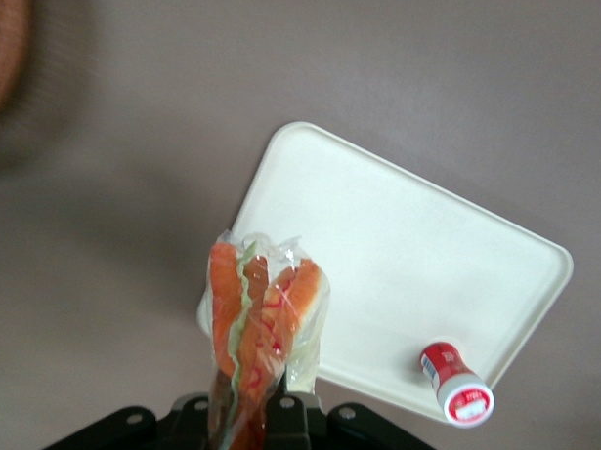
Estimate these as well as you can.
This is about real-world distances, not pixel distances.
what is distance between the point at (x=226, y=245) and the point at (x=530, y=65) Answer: approximately 38.6 centimeters
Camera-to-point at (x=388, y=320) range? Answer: approximately 45.5 centimeters
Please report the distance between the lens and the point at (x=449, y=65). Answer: approximately 38.6 centimeters
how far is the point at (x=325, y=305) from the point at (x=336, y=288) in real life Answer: approximately 2.4 centimeters
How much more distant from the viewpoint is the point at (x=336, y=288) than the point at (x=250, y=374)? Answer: approximately 31.9 centimeters
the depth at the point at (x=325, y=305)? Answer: approximately 44.5 centimeters
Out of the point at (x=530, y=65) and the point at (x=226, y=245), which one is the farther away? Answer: the point at (x=530, y=65)
